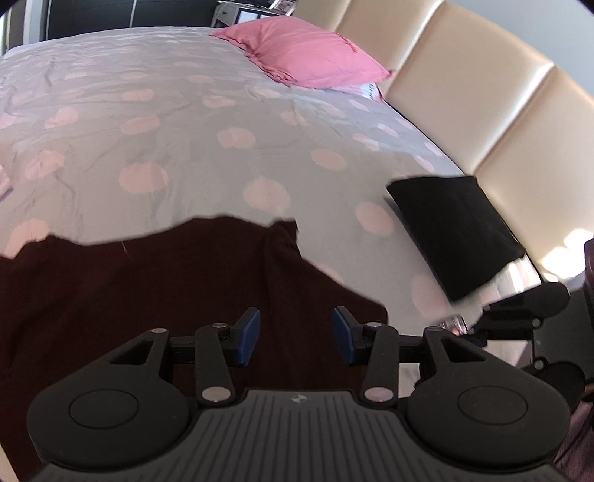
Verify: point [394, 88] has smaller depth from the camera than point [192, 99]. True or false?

false

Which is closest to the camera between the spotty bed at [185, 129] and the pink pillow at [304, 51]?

spotty bed

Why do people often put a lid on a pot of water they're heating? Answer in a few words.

So it boils faster

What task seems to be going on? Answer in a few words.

Handling or folding dark clothing

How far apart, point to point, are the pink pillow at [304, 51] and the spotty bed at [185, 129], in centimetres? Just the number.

53.9

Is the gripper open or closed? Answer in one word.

Open

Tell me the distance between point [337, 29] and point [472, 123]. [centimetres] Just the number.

80.3

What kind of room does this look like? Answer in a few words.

A bedroom

